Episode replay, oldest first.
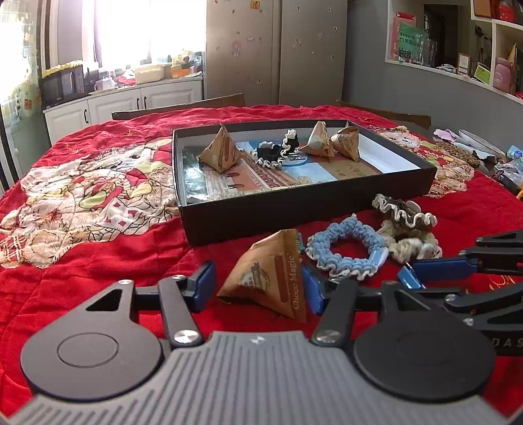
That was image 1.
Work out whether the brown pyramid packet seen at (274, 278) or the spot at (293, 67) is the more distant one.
The spot at (293, 67) is more distant.
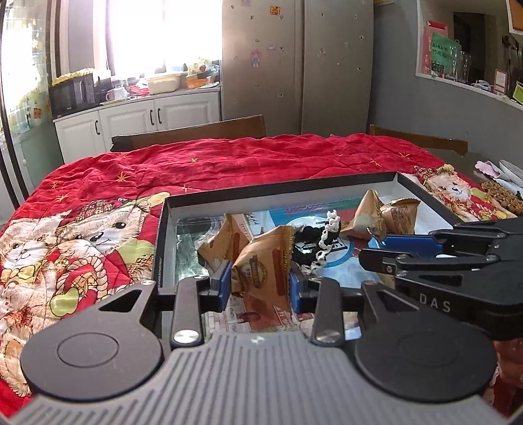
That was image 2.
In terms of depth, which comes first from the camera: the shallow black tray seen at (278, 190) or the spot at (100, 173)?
The shallow black tray seen at (278, 190) is nearer the lens.
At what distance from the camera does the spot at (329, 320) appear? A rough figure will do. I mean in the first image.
Depth: 68 mm.
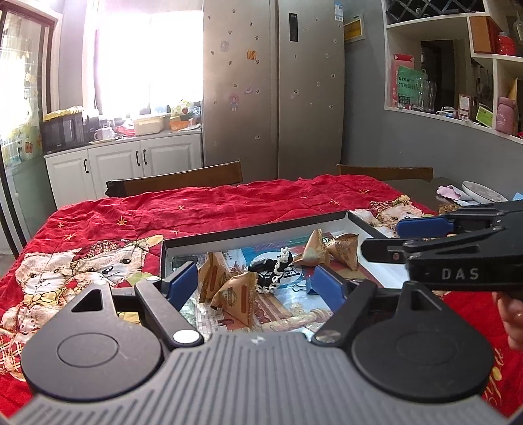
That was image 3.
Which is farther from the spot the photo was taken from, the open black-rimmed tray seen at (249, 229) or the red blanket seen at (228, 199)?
Looks like the red blanket.
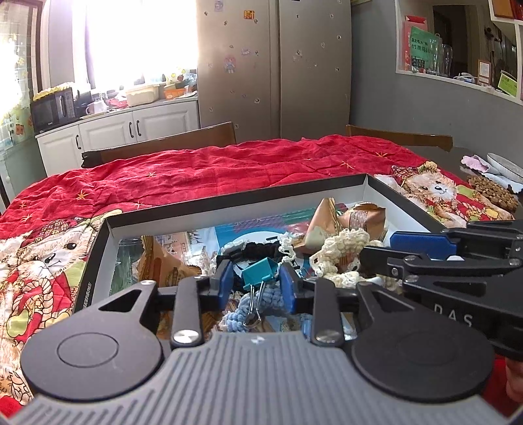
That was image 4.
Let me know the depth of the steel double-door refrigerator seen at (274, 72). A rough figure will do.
1183 mm.
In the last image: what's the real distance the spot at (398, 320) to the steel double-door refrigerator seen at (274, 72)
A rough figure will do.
1364 mm
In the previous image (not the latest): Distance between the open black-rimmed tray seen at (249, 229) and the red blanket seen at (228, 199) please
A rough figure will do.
It's about 201 mm.
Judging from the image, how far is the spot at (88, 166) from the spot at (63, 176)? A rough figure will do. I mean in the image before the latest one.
The distance is about 279 mm.
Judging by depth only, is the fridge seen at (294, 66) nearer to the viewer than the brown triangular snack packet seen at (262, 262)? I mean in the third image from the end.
no
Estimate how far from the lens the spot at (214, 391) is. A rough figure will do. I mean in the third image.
About 40 mm.
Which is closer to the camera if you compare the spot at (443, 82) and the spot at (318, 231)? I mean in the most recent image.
The closer one is the spot at (318, 231).
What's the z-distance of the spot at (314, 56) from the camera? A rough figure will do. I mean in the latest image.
The depth is 1172 mm.
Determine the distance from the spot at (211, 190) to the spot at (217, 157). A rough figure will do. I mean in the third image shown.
Looks like 878 mm.
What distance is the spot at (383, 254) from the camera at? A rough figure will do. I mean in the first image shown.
That's 172 mm.
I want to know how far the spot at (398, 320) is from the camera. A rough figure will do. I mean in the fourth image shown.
It's about 61 mm away.
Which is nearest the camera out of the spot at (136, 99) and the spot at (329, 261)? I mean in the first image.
It's the spot at (329, 261).
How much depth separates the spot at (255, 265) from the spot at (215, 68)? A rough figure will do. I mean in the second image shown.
Depth difference is 1448 mm.
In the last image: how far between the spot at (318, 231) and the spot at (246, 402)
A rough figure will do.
174 mm or so.
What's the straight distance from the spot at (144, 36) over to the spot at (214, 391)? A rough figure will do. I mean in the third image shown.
Around 2450 mm.
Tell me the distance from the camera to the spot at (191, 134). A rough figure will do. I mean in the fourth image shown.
Approximately 666 mm.
